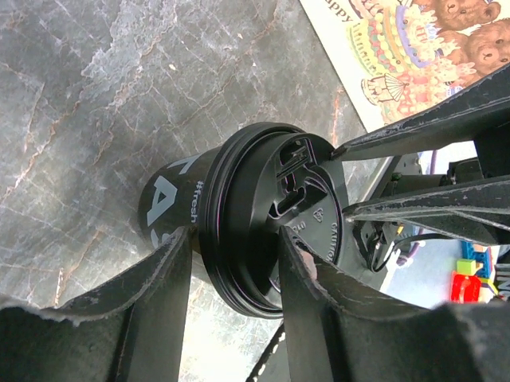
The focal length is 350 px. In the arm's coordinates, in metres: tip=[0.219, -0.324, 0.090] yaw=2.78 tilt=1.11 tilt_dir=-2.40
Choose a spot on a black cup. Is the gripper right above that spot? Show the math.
Black cup: pixel (264, 183)
Spot straight below the gripper: (233, 234)
Offset right in the image ≈ -0.003 m
Offset up in the image ≈ 0.020 m
Image right, in the arm's axes = (cos(yaw), sin(yaw)) = (cos(2.78), sin(2.78)) = (-0.935, 0.354)
Image up, in the arm's axes = (-sin(yaw), cos(yaw)) = (-0.354, -0.935)
Move = offset right × image right + offset up × image up = -0.003 × (-0.935, 0.354) + 0.020 × (-0.354, -0.935) = (-0.004, -0.020) m
Goal = tip + move = (0.219, -0.324) + (-0.004, -0.020) = (0.215, -0.344) m
Distance to move = √((-0.004)² + (-0.020)²) = 0.02040 m
Lined up (within 0.02 m)? 0.02040 ≥ 0.02, so no
